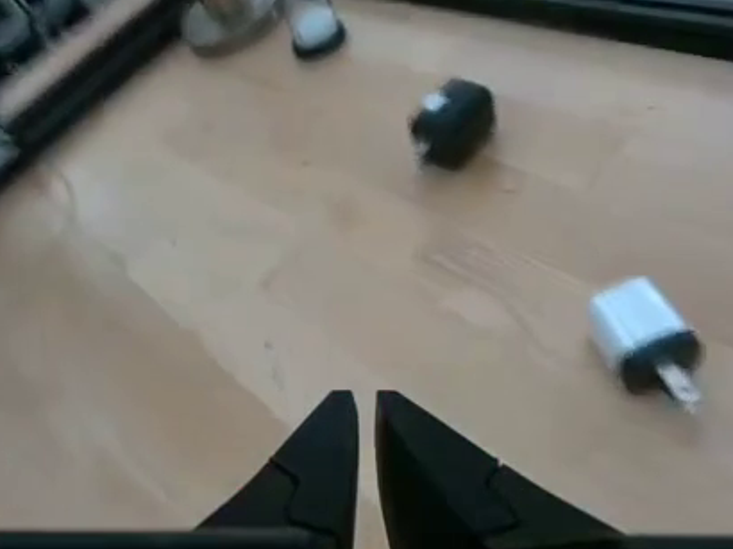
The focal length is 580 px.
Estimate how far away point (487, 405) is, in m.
0.251
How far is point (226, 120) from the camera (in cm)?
45.1
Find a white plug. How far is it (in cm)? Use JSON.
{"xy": [648, 340], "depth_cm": 21.1}
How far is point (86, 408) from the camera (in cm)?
33.5
